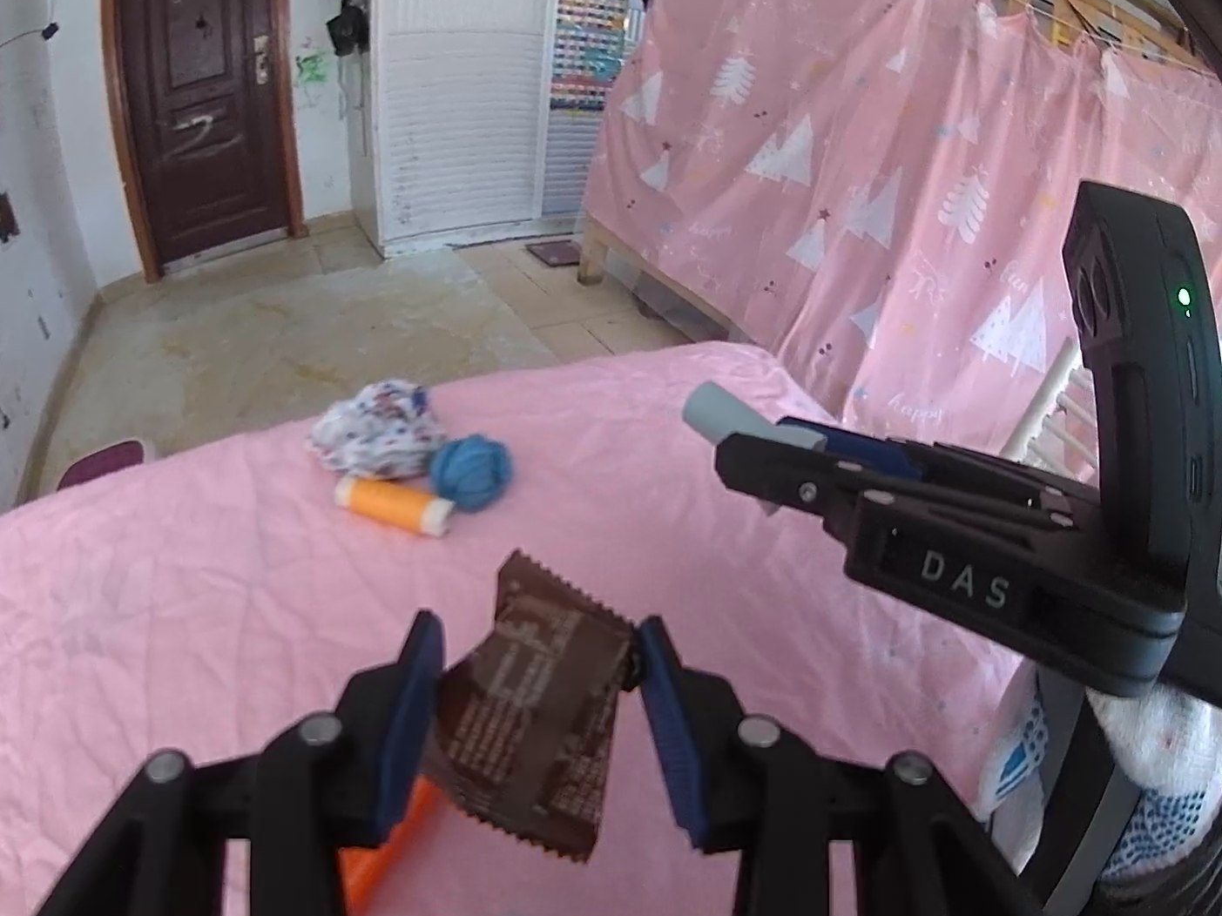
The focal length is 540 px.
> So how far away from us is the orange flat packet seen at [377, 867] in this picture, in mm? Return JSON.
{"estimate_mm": 140}
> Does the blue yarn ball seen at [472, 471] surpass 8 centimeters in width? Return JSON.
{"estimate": false}
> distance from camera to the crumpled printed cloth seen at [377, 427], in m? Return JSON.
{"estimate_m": 0.242}
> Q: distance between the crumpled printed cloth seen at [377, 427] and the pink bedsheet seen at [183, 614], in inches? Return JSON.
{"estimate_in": 4.9}
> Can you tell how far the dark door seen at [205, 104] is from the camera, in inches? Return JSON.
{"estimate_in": 63.1}
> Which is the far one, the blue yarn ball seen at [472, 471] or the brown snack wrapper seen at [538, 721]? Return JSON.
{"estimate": "blue yarn ball"}
